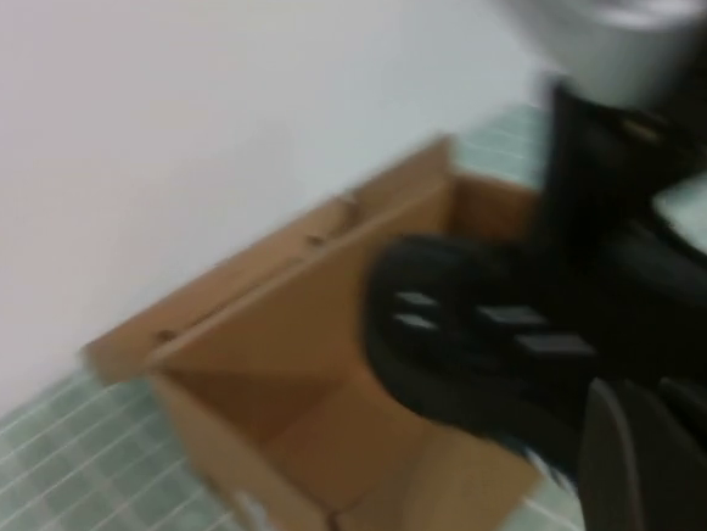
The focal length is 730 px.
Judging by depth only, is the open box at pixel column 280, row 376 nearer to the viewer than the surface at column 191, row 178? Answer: Yes
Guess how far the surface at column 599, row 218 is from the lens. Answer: 264 millimeters
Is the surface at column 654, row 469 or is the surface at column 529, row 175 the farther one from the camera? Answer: The surface at column 529, row 175
